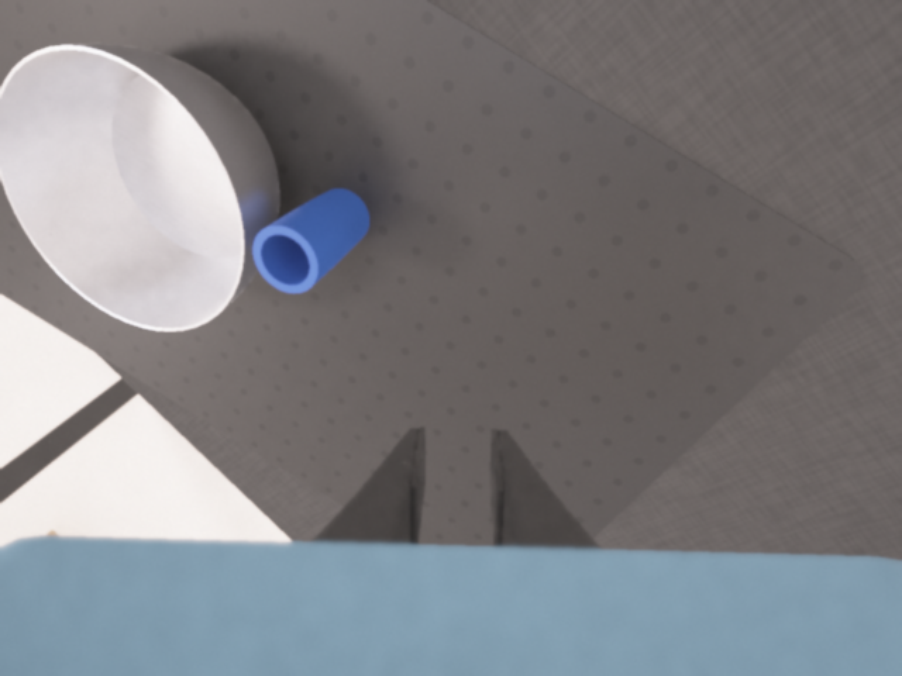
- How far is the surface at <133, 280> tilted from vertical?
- 13 degrees
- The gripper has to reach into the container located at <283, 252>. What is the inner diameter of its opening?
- 27 mm
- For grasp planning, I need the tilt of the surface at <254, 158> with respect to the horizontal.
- 77 degrees
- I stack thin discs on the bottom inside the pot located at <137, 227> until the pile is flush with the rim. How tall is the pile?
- 62 mm
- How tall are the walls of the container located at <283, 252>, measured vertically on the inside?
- 62 mm
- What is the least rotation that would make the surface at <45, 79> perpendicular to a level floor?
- 9 degrees
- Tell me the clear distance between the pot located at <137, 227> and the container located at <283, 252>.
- 5 mm
